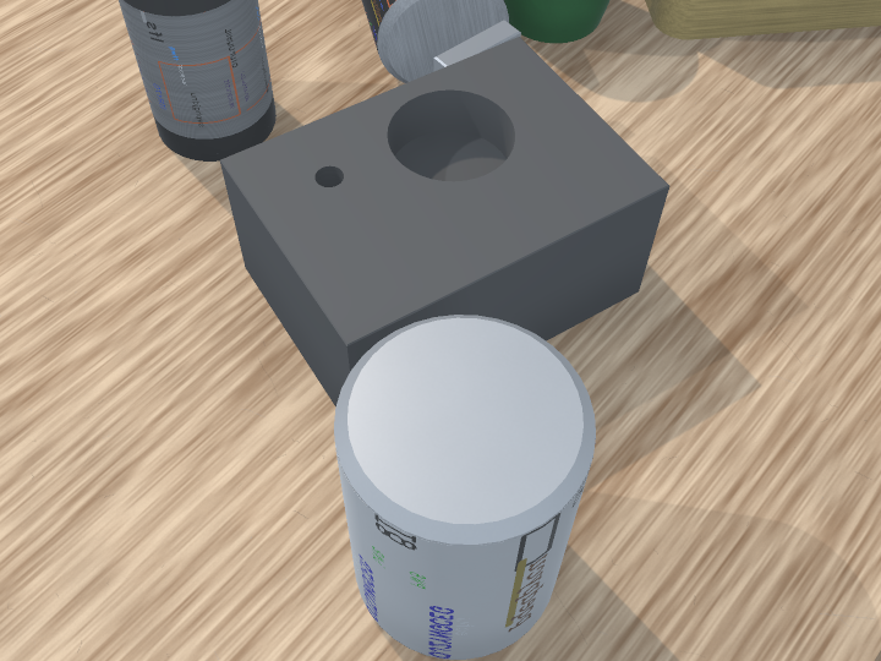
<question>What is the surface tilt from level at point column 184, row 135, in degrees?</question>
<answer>89</answer>
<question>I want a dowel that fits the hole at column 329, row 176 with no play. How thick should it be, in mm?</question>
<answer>11</answer>
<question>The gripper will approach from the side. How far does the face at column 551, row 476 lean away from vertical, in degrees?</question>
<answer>90</answer>
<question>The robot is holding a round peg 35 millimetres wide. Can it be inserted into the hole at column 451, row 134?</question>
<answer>yes</answer>
